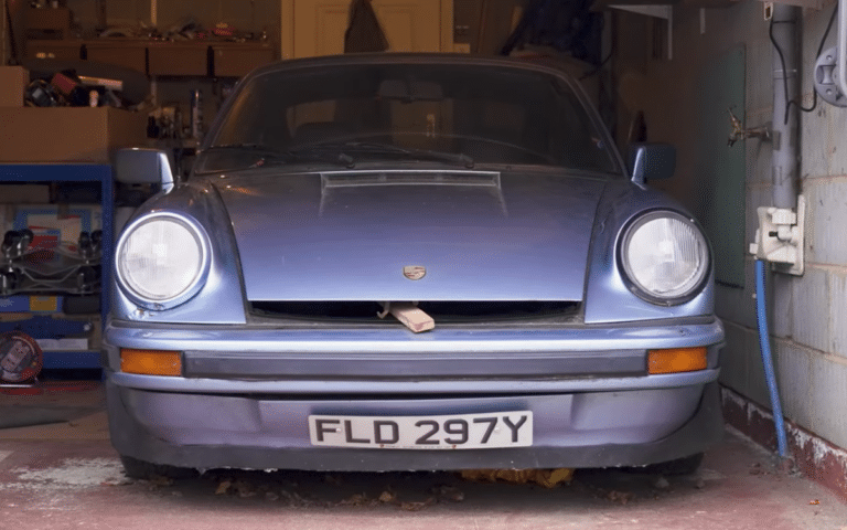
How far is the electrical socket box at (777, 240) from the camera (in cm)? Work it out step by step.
Endpoints: (800, 194), (799, 275)
Real size ≈ 24.7 cm
Size in pixels = √((800 − 799)² + (275 − 194)²) = 81 px
Focal length ≈ 1240 px
Distance from the camera = focal length × real size / size in pixels = 1240 × 24.7 / 81 = 378.1 cm
